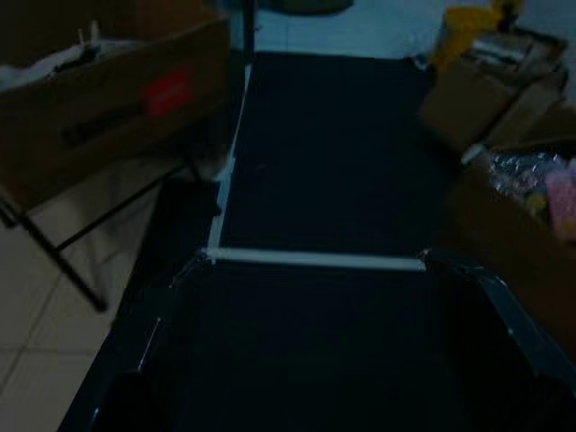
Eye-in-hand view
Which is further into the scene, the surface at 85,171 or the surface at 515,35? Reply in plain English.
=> Farther: the surface at 515,35
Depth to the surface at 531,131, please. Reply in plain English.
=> About 103.4 cm.
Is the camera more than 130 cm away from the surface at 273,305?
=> No
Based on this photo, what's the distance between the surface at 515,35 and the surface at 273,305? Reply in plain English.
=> Roughly 111.3 cm.
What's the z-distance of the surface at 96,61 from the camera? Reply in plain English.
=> Depth: 55.9 cm.
